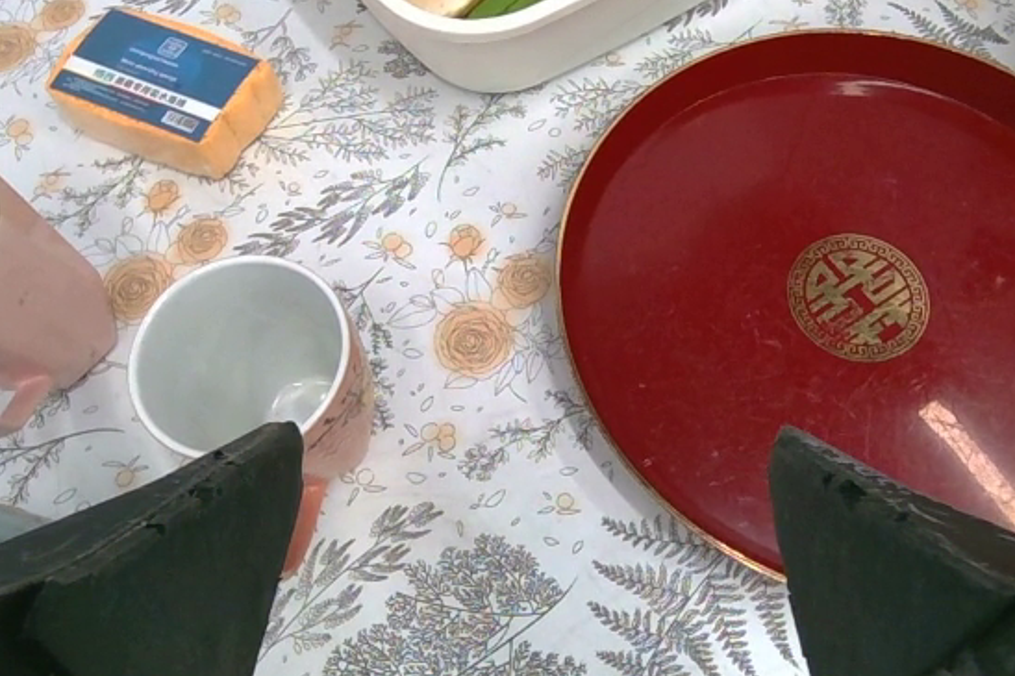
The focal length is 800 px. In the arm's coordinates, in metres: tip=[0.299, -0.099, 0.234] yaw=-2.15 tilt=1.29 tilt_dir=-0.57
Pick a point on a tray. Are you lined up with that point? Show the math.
Tray: at (878, 263)
Where the gripper would land if it went straight down: (557, 589)
Gap right in the picture ≈ 0.165 m
Gap up in the picture ≈ 0.157 m
Picture right, in the arm's axes = (cos(yaw), sin(yaw)) = (cos(-2.15), sin(-2.15)) = (-0.547, -0.837)
Picture up, in the arm's axes = (-sin(yaw), cos(yaw)) = (0.837, -0.547)
Move = gap right × picture right + gap up × picture up = 0.165 × (-0.547, -0.837) + 0.157 × (0.837, -0.547) = (0.041, -0.224) m
New position = tip + move = (0.299, -0.099) + (0.041, -0.224) = (0.340, -0.323) m
Distance to move = √(0.041² + (-0.224)²) = 0.228 m
Lined up (within 0.02 m)? 0.228 ≥ 0.02, so no
